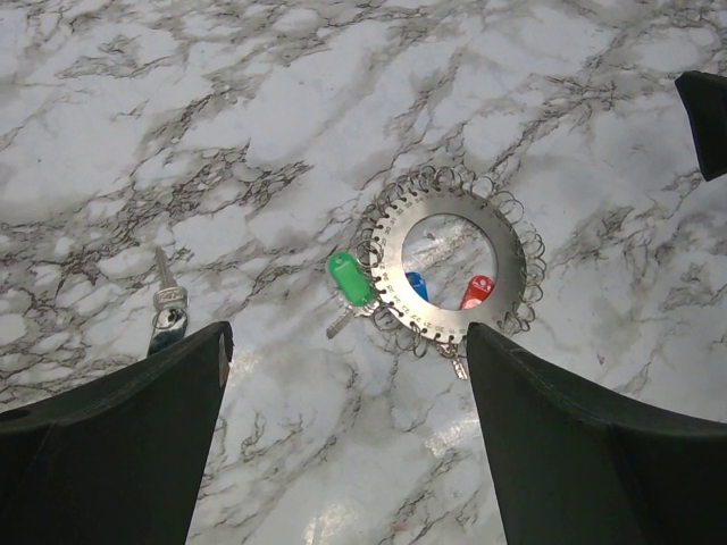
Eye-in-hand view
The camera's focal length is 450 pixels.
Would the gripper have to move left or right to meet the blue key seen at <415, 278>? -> Right
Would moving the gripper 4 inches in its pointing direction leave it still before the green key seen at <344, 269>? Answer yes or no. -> Yes
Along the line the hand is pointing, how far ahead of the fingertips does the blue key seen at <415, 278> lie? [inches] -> 6 inches
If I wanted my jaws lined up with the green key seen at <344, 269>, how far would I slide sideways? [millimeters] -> Left: 11 millimeters
